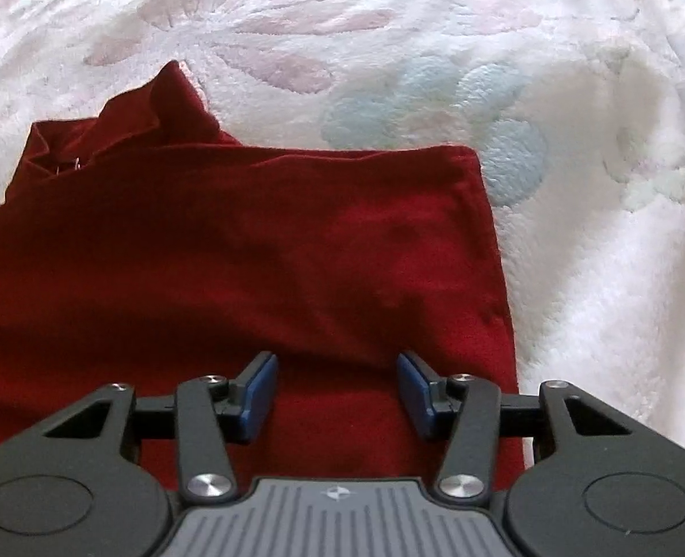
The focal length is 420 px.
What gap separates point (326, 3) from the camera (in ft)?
1.07

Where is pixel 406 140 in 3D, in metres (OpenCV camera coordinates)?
(0.035, -0.074, 0.222)

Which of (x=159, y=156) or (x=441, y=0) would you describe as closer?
(x=159, y=156)

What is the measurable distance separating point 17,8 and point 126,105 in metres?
0.82

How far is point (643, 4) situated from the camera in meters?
0.31

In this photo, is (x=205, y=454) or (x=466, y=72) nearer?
(x=205, y=454)

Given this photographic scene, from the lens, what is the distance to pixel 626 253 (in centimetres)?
16.1

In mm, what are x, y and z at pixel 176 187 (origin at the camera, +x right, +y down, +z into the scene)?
(-79, -43, 191)

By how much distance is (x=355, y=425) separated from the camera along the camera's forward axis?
125mm

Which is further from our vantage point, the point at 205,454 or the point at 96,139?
the point at 96,139

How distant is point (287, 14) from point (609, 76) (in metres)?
0.26

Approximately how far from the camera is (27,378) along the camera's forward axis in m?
0.15

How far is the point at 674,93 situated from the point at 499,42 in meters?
0.14

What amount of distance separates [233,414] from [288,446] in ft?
0.14

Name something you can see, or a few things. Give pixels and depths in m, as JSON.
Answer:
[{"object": "fluffy floral blanket", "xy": [392, 24], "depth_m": 0.292}]

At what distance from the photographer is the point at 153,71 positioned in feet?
0.98

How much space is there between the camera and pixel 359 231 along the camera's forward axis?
180 mm

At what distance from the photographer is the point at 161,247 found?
0.602ft
